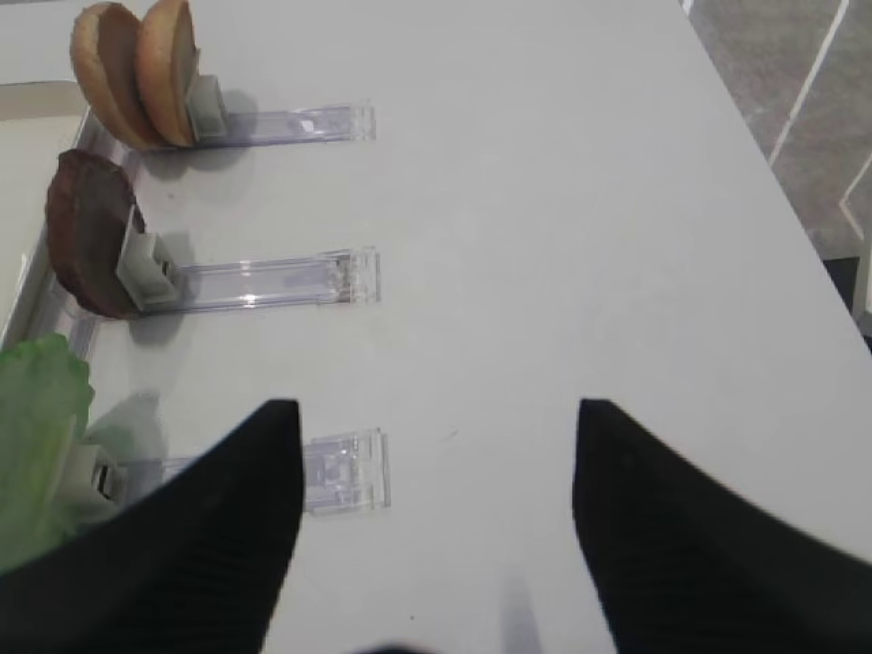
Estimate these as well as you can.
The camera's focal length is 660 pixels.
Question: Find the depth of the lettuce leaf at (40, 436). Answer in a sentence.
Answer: The depth is 28.1 cm.

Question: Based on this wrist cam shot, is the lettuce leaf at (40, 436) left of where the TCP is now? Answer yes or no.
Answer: yes

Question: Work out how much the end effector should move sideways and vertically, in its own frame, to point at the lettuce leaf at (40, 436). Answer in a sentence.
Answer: Move the gripper 16.6 cm left and 8.6 cm down.

